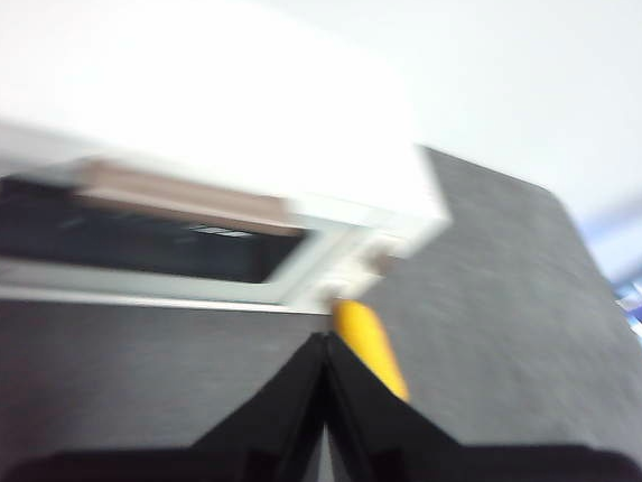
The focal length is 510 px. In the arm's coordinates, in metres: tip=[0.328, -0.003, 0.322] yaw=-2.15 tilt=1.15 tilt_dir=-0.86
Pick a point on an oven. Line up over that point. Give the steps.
Oven: at (235, 100)
Going straight down, the gripper lands: below the image
Offset right in the image ≈ -0.007 m
Offset up in the image ≈ 0.248 m
Image right, in the arm's axes = (cos(yaw), sin(yaw)) = (cos(-2.15), sin(-2.15)) = (-0.547, -0.837)
Image up, in the arm's axes = (-sin(yaw), cos(yaw)) = (0.837, -0.547)
Move = offset right × image right + offset up × image up = -0.007 × (-0.547, -0.837) + 0.248 × (0.837, -0.547) = (0.211, -0.130) m
New position = tip + move = (0.328, -0.003) + (0.211, -0.130) = (0.539, -0.133) m
Length of the move = √(0.211² + (-0.130)²) = 0.248 m
Already lined up (within 0.02 m)? 0.248 ≥ 0.02, so no
